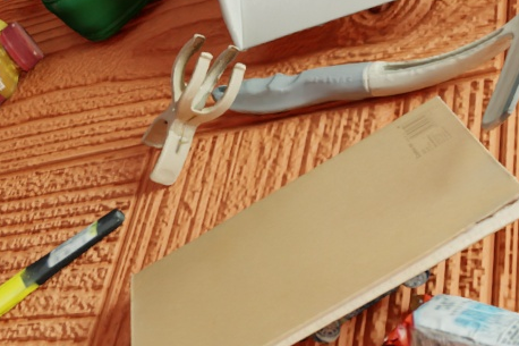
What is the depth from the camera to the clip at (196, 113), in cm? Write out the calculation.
Edge pixels: (227, 47), (168, 185)
Actual span across the line of sight ≈ 9.8 cm
Span in the image = sqrt((227 - 168)^2 + (185 - 47)^2) = 150 px
Focal length ≈ 1040 px
Depth = focal length * actual span / span in the image = 1040 * 9.8 / 150 = 67.9 cm
